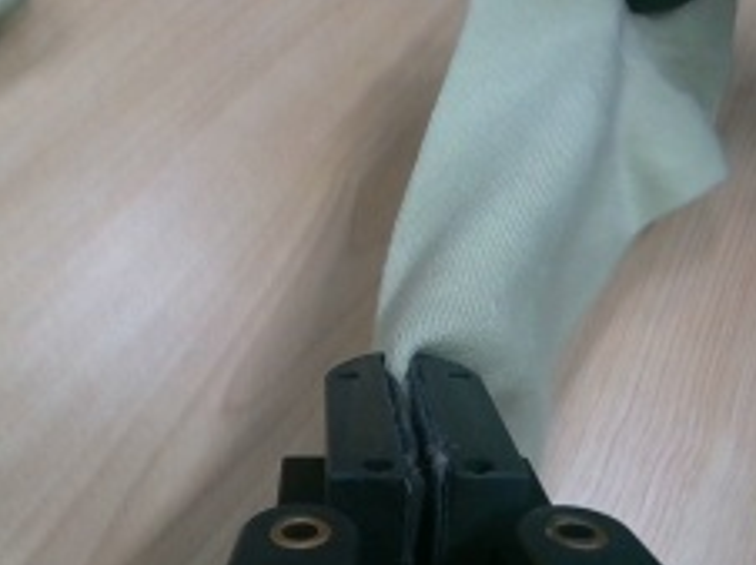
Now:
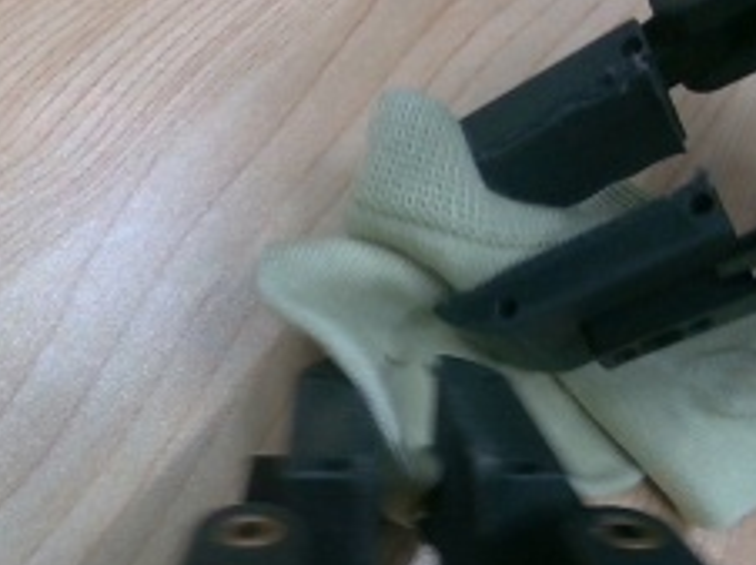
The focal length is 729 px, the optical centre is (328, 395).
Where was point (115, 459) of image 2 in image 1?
[10, 96]
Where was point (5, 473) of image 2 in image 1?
out of view
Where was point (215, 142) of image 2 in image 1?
out of view
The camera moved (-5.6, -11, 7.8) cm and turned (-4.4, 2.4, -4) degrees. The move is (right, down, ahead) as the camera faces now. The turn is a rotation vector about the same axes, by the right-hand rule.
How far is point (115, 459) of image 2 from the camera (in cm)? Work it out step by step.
Match in image 1: (10, 96)
Lens distortion: small
Corrected for the turn = (10, 96) rotated by (4.4, -2.4, 4) degrees = (-15, -2)
Disparity in y = -2 − 459 = -461 px
Pixels from centre = -2 − 395 = -397 px
Depth = (focal length × move down − pixels from centre × move ahead) / disparity = (729 × (-11) − (-397) × 7.8) / (-461) = (-8019 − (-3096.6)) / (-461) = -4922.4 / (-461) = 10.7 cm
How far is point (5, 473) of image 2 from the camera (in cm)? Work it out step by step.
Match in image 1: out of view, so can't triangulate
Depth by eye ≈ 10.0 cm
